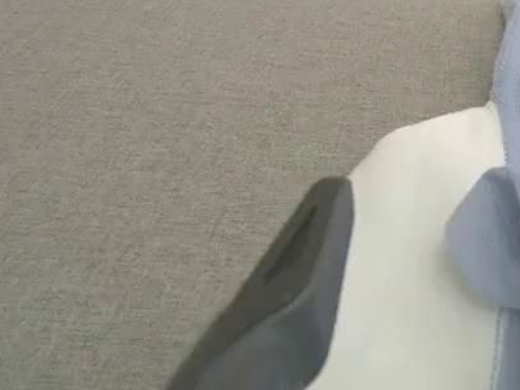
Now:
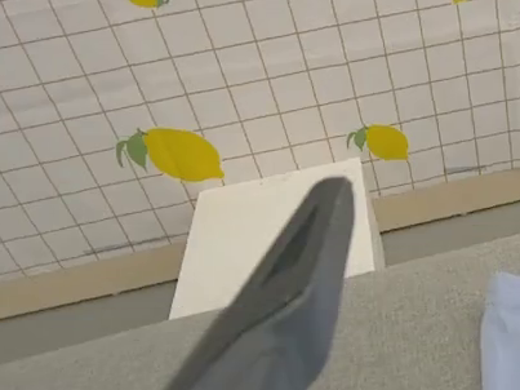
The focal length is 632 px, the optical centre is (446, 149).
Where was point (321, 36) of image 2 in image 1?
out of view
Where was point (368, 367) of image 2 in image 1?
[446, 40]
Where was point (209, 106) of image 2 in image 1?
out of view
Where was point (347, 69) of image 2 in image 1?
out of view
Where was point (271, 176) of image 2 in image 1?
out of view
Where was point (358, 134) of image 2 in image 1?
out of view
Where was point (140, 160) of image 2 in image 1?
out of view
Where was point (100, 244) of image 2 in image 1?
out of view
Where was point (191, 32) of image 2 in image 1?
out of view
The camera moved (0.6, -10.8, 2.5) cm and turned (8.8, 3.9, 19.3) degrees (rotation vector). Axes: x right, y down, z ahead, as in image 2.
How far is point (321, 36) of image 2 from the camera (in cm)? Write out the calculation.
Match in image 1: out of view, so can't triangulate
Depth by eye ~ 76.5 cm
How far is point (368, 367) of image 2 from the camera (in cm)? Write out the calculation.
Match in image 1: (446, 40)
Lens distortion: small
Corrected for the turn = (446, 40) rotated by (-8.8, -3.9, -19.3) degrees = (384, 149)
Parallax in y = 149 - 367 = -218 px
Pixels from centre = 149 - 149 = 0 px
Depth = (focal length * move down - pixels from centre * move ahead) / parallax = (632 * (-10.8) - 0 * 2.5) / (-218) = (-6825.6 - 0) / (-218) = -6825.6 / (-218) = 31.3 cm
